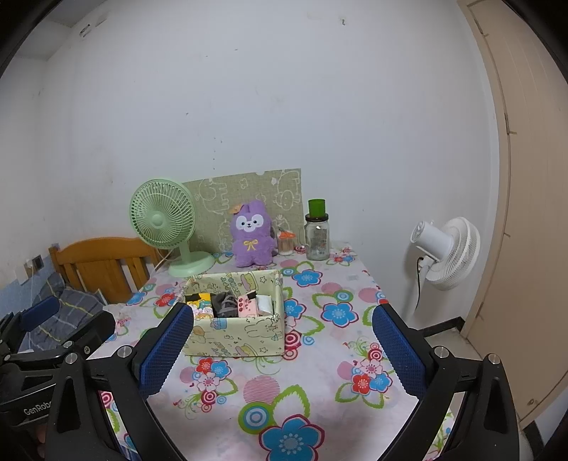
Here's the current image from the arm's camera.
(1) If this photo were mirrored by mistake, on which side of the white fan would the purple plush appear, left or right?
a. left
b. right
Solution: b
(2) If the purple plush tows the white fan behind it, which way is the pair heading in the image, left or right?
a. left
b. right
Solution: a
